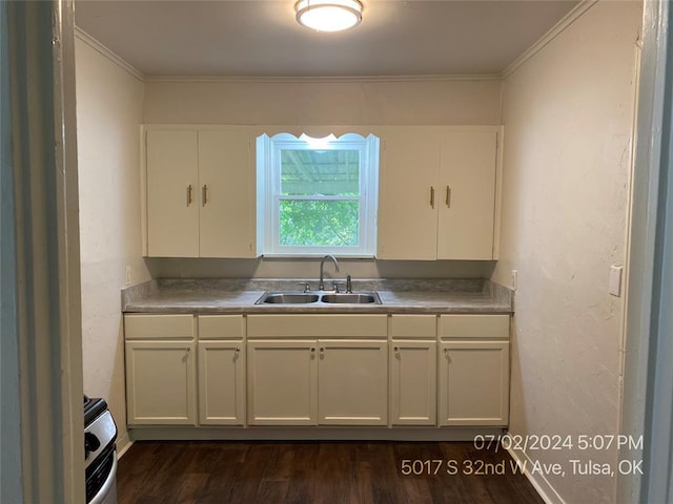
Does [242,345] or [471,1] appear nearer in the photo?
[471,1]

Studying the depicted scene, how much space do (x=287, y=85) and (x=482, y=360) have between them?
2264 millimetres

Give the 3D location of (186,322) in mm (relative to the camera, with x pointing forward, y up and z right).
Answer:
(2596, -445, -940)

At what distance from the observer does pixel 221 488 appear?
7.25 feet

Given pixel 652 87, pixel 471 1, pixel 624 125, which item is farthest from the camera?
pixel 471 1

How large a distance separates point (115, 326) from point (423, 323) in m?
1.88

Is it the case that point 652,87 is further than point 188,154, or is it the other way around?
point 188,154

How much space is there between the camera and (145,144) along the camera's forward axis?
281cm

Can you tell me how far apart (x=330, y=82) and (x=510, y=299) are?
74.5 inches

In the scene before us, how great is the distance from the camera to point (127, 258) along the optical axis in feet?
8.66

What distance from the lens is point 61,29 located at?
503 mm

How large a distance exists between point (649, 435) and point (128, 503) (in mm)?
2376

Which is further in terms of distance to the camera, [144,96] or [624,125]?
[144,96]

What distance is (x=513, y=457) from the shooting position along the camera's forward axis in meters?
2.51

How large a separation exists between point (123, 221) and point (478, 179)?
7.63ft

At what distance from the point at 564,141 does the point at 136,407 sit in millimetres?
2873

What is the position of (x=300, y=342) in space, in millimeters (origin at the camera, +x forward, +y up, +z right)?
(2607, -573, -229)

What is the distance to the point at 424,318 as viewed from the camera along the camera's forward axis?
2.61 meters

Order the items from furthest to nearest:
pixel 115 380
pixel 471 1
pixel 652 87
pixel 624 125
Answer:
pixel 115 380 → pixel 471 1 → pixel 624 125 → pixel 652 87

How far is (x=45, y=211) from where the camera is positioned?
48 cm

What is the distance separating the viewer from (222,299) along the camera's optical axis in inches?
111

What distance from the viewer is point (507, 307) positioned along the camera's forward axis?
8.52 ft

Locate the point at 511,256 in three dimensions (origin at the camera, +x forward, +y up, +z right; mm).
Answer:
(2621, -30, 1110)
